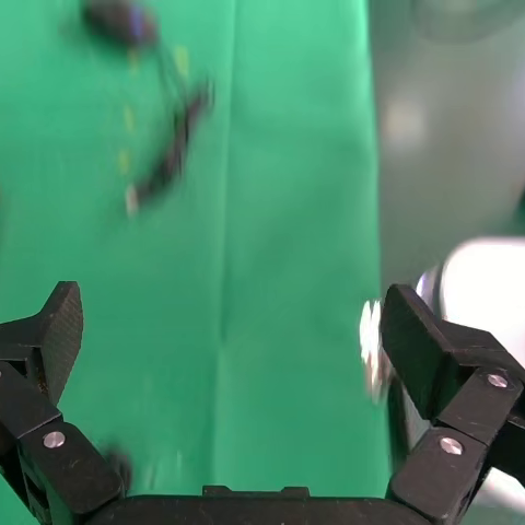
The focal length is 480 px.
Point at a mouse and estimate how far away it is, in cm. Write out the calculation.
Position in the image: (119, 21)
Edges: (88, 24), (156, 24)
Span in pixels = 156 - 88 = 68 px
Actual span: about 7.8 cm
Depth = focal length * actual span / span in pixels = 480 * 7.8 / 68 = 55.1 cm
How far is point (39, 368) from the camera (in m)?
0.117
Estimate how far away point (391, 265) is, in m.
0.447
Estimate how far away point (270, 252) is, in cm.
43.6
